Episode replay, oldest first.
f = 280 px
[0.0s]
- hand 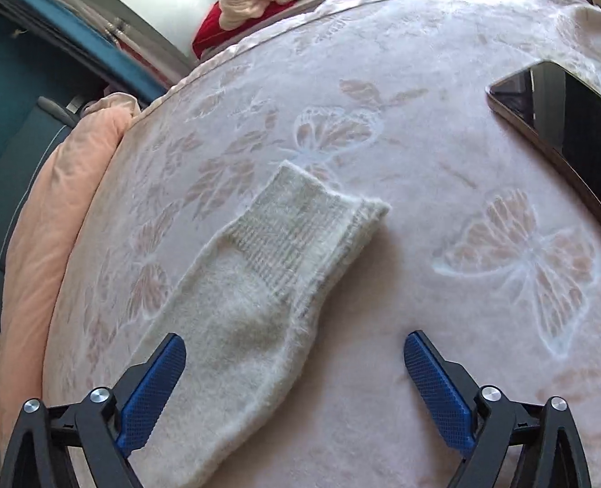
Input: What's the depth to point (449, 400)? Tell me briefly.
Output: It's roughly 6.7 cm from the lens.
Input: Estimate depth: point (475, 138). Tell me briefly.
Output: Around 12.9 cm.
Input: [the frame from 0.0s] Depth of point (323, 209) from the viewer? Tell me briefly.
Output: Approximately 14.4 cm.
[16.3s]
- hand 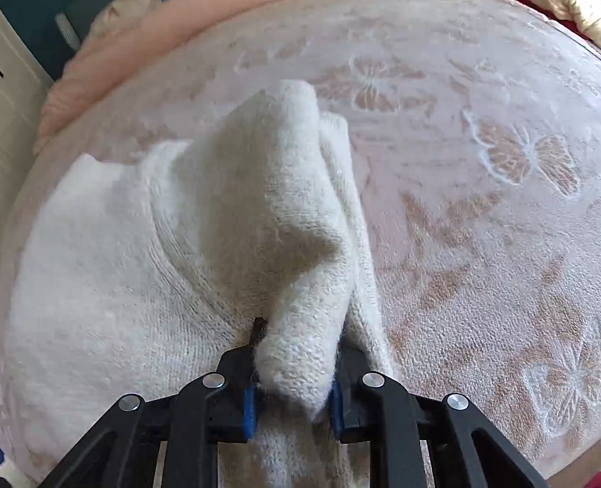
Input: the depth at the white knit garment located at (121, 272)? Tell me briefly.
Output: The white knit garment located at (121, 272) sits about 13.4 cm away.
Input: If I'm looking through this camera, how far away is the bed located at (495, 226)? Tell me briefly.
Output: About 14.0 cm from the camera.
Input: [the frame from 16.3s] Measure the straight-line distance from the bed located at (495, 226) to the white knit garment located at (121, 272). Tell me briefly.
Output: It's about 22.2 cm.
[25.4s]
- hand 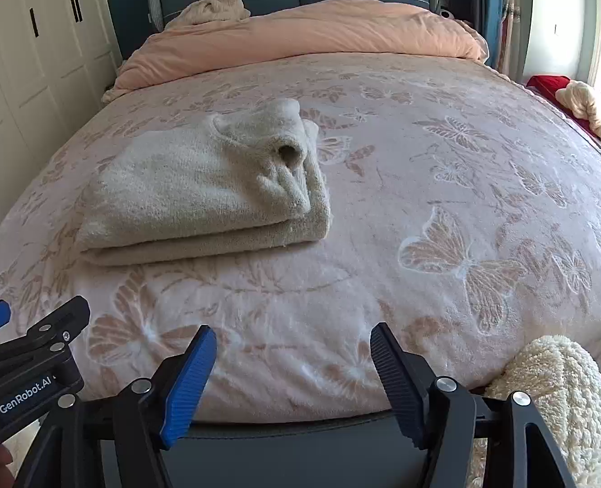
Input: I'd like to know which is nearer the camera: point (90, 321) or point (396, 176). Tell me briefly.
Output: Point (90, 321).
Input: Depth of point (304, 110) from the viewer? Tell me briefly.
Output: 47.4 cm, roughly.
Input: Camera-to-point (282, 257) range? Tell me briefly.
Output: 24.2 cm or so.
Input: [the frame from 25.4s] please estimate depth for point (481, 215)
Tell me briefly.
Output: Close to 26.7 cm.
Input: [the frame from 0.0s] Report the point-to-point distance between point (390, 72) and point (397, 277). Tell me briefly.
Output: Around 17.5 cm.
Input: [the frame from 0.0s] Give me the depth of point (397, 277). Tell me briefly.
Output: Approximately 12.3 cm.
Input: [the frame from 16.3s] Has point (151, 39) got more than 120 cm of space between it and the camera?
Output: no
